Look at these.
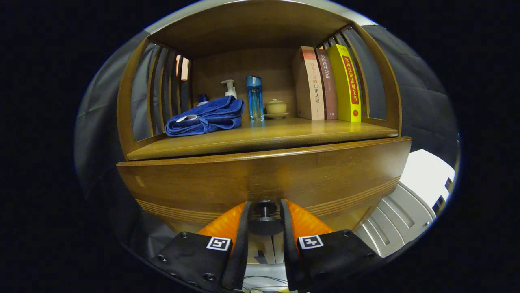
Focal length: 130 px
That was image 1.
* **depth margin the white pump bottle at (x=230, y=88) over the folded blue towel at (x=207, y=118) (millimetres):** 181
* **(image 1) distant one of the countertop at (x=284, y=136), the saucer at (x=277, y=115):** saucer
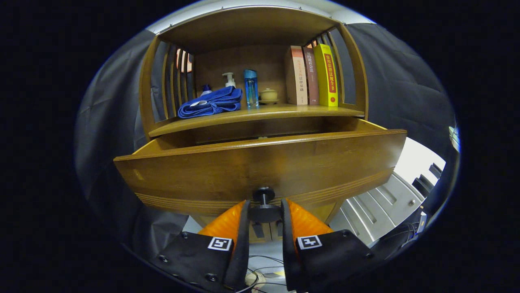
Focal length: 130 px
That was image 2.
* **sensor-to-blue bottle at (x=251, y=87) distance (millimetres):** 486
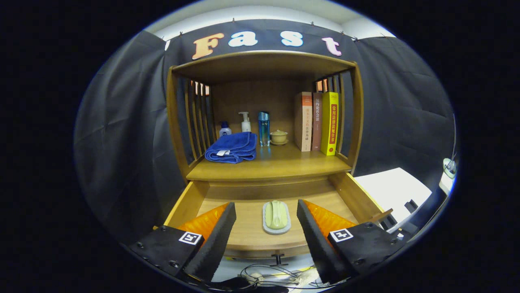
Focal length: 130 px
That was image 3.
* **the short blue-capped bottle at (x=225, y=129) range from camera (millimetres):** 627
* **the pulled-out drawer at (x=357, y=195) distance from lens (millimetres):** 307
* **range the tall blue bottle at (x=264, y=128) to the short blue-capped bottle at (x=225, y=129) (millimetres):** 194
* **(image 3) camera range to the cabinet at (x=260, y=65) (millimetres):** 347
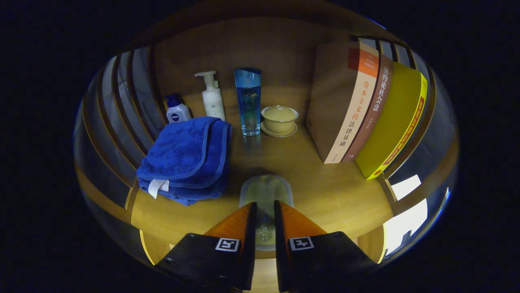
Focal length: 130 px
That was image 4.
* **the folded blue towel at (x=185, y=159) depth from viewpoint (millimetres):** 177
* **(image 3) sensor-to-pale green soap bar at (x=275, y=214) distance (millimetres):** 337
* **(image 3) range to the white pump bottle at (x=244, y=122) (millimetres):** 626
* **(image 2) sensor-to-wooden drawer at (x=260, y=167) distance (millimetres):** 130
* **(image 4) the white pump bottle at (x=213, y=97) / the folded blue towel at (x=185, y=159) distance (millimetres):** 175
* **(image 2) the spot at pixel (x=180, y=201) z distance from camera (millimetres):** 145
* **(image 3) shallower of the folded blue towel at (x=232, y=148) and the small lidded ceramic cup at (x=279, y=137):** folded blue towel
